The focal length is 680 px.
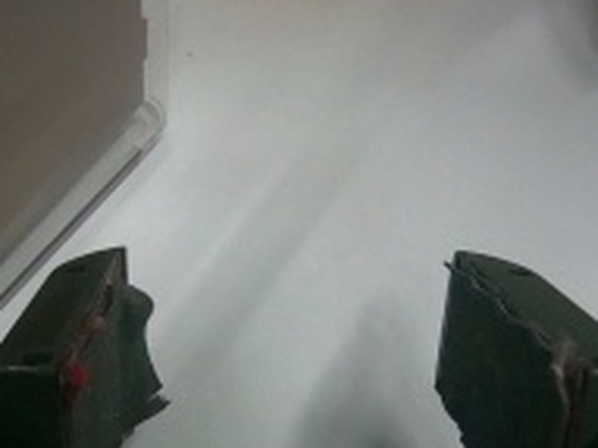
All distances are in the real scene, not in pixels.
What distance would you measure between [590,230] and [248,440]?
0.093 m

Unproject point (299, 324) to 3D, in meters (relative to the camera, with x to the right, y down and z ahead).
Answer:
(0.000, 0.019, 0.131)

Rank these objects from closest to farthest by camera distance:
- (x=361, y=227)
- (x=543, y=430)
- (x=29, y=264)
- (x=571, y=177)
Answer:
(x=543, y=430) → (x=29, y=264) → (x=361, y=227) → (x=571, y=177)

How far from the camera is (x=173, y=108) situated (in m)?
0.162

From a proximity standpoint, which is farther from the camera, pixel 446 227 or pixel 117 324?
pixel 446 227

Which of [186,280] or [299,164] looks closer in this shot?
[186,280]

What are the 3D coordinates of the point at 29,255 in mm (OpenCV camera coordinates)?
(-52, 6, 127)

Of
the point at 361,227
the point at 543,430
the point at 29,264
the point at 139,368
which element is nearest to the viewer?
the point at 543,430

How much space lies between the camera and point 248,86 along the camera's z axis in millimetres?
171

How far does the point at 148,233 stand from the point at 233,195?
0.021 meters

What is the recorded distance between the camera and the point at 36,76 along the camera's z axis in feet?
0.355

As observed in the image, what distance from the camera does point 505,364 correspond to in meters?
0.078

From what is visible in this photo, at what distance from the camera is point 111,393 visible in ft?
0.247

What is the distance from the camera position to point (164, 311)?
0.417ft

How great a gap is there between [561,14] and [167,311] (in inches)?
5.99

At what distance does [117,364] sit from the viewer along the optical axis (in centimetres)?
7.9

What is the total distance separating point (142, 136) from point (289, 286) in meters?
0.048

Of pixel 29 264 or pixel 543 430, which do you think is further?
pixel 29 264

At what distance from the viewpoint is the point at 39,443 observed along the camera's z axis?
59 mm

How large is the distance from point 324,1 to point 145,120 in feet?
0.239

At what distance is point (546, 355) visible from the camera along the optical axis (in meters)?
0.072

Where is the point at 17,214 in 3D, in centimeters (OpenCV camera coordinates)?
(-5.1, -0.2, 11.8)
